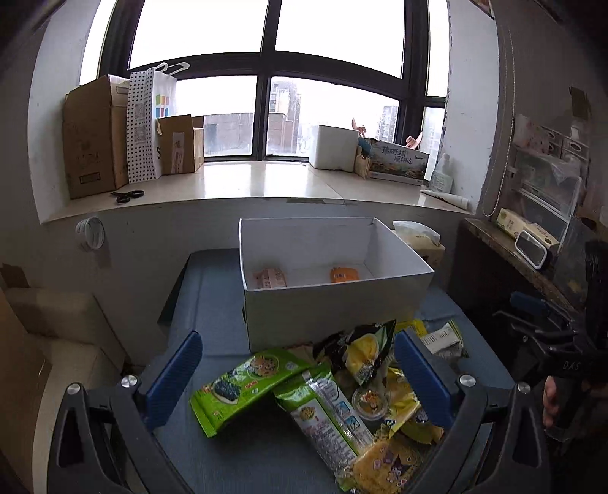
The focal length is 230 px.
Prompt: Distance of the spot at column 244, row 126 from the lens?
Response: 34.8 inches

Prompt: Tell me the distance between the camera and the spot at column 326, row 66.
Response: 29.7 inches

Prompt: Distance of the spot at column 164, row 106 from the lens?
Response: 24.0 inches

